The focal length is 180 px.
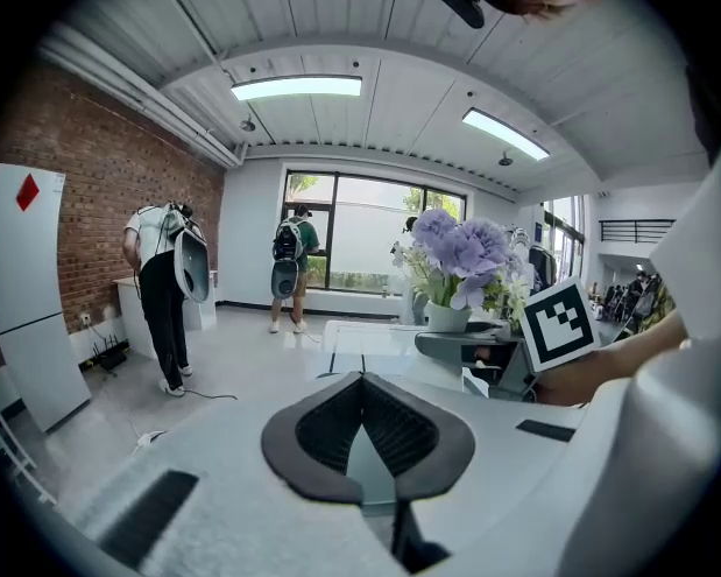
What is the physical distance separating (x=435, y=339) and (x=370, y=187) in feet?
11.034

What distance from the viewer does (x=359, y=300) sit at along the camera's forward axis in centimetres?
301.0

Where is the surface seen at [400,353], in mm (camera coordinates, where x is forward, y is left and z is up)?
(484, -114, -189)

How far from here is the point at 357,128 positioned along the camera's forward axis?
1960mm

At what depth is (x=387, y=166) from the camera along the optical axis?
2.634m

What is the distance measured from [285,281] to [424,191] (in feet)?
9.644

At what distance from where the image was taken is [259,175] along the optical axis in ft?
8.076

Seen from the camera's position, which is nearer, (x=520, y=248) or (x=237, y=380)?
(x=520, y=248)

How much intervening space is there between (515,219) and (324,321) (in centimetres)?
443.3

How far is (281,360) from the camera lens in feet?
5.373

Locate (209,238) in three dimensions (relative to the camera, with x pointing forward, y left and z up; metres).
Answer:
(2.303, 2.479, 0.819)

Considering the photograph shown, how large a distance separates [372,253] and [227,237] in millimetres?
2597

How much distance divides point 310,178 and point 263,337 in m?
2.730

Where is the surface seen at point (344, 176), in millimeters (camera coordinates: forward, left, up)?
(2849, 294, 2018)

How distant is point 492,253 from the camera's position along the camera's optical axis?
138 millimetres

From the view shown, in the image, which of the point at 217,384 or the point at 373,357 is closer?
the point at 373,357

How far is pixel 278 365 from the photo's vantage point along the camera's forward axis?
155.9cm

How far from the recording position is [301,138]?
2.177 m

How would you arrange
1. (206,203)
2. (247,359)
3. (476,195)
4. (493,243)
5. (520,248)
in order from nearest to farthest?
(493,243), (520,248), (247,359), (206,203), (476,195)

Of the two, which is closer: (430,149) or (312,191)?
(430,149)

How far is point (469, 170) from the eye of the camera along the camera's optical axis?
2551 mm

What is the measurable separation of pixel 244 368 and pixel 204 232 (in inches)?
89.61

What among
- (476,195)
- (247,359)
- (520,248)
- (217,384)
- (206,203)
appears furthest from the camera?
(476,195)
